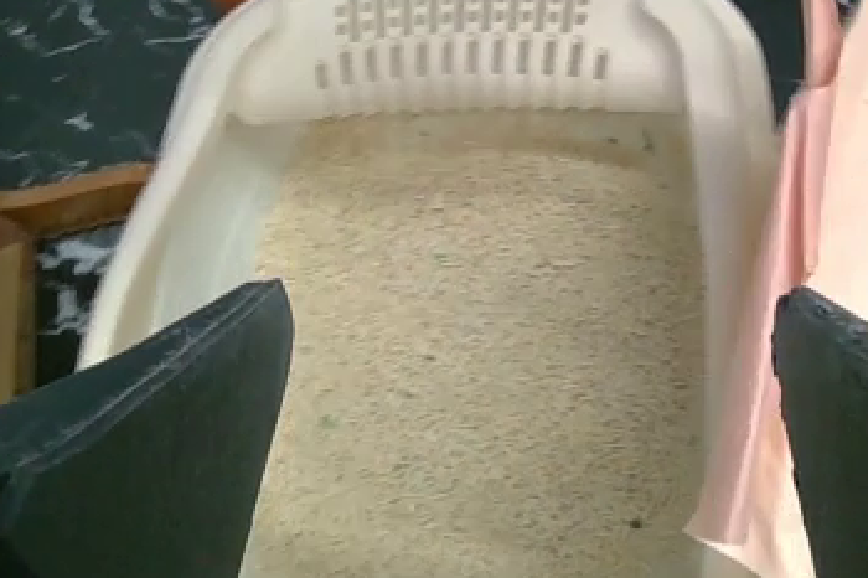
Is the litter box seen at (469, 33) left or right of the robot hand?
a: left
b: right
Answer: a
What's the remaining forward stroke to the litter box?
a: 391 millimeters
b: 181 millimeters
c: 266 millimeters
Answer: c
